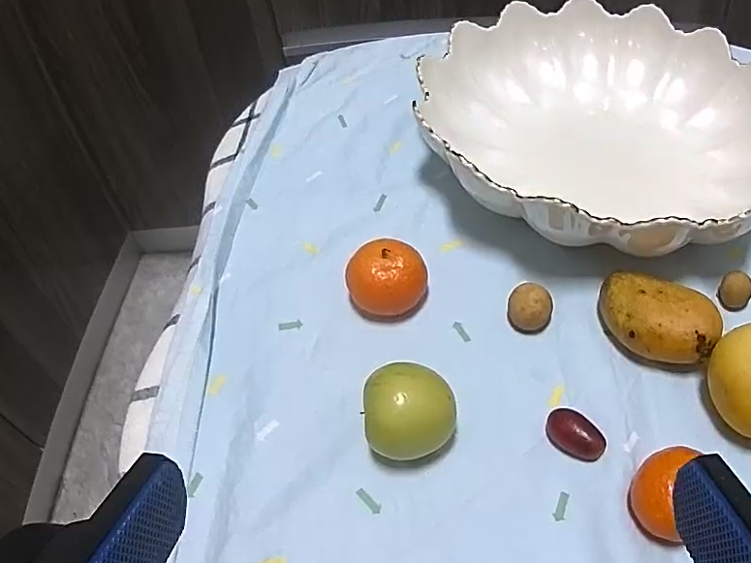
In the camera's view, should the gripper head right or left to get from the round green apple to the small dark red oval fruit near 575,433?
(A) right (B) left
A
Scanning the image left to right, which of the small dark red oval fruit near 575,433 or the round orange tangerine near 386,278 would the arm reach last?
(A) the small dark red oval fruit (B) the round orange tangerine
A
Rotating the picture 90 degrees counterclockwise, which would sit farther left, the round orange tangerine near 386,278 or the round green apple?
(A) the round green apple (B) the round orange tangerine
B
